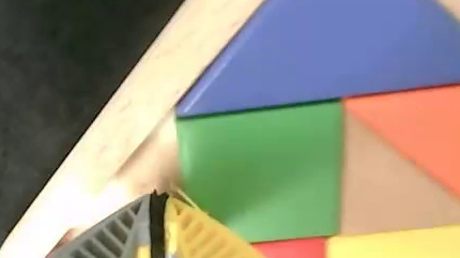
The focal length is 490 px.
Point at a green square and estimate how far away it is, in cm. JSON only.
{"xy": [261, 169], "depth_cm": 11.1}
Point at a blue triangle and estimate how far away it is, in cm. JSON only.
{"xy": [347, 27], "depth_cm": 9.6}
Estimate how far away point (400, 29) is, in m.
0.096
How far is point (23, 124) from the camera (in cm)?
11.2
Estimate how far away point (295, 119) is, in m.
0.105
